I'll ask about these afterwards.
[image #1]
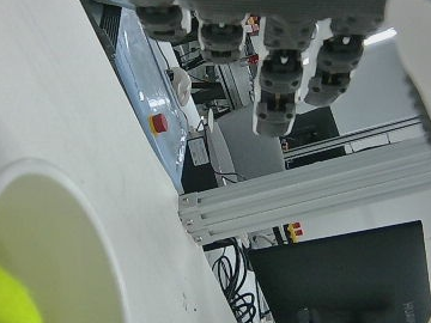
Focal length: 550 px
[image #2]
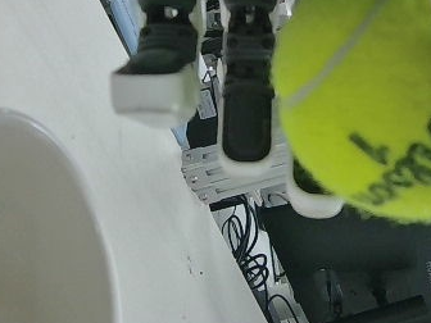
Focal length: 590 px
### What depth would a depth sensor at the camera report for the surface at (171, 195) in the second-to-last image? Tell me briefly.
About 67.2 cm.

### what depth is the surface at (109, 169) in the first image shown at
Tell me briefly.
About 49.3 cm.

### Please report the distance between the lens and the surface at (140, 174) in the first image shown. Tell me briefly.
Roughly 57.9 cm.

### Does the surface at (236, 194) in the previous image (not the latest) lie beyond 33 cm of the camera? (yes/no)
yes

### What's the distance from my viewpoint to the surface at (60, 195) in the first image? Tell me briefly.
Close to 22.8 cm.

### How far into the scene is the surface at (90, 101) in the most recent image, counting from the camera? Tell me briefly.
47.4 cm or so.

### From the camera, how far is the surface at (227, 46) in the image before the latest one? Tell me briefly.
About 21.4 cm.

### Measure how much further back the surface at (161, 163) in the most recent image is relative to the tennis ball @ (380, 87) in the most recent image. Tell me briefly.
Estimated 51.6 cm.

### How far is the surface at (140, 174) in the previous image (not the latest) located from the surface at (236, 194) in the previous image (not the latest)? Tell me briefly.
About 13.7 cm apart.

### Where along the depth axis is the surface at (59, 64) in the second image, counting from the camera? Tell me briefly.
Its depth is about 43.5 cm.

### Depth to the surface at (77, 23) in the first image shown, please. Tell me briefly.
The camera is 50.2 cm from the surface at (77, 23) in the first image shown.

